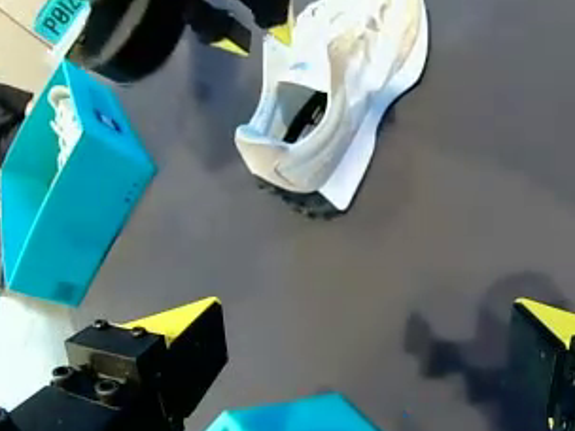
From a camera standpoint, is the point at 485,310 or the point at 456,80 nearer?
the point at 485,310

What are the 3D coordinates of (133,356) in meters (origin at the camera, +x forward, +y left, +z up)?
(0.073, 0.032, -0.029)

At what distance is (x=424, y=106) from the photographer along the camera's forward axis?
367 millimetres

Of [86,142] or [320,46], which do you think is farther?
[86,142]

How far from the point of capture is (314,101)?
391 millimetres

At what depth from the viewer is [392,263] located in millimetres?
345

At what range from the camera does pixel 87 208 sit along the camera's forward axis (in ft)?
1.790

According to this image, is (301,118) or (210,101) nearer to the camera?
(301,118)

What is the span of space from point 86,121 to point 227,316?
331 mm

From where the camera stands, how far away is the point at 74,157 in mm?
489

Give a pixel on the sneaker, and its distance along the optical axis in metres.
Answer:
[335, 80], 0.316 metres

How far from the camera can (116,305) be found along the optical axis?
1.839 feet

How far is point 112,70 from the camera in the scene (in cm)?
18.2

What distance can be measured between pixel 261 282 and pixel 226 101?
0.266 metres

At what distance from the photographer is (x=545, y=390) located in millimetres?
77

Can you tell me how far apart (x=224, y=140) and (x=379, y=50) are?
0.829 feet

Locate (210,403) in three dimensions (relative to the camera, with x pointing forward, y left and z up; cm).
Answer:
(41.6, 9.5, -21.4)

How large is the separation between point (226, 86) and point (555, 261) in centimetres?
47.4
